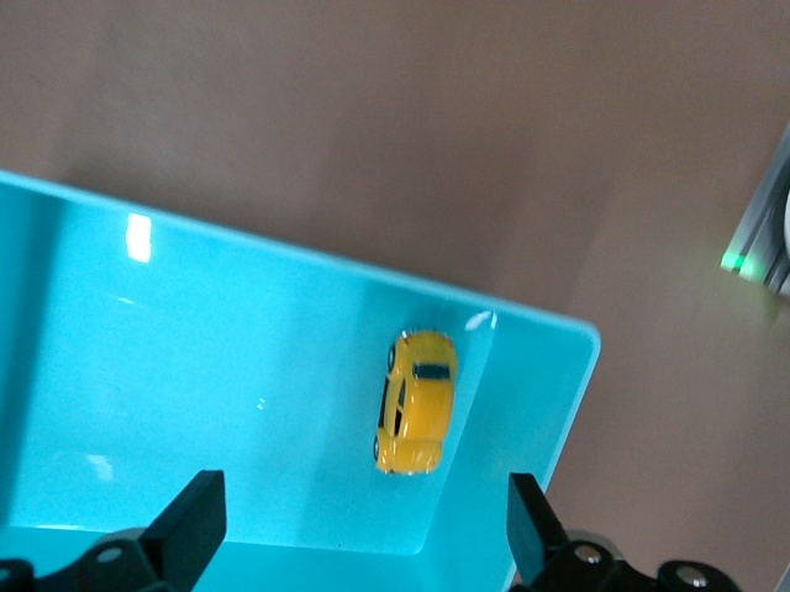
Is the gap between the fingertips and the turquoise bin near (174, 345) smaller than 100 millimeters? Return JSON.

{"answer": false}

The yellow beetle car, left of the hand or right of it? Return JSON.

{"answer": "right"}

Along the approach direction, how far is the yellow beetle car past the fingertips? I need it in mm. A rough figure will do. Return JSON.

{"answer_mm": 139}

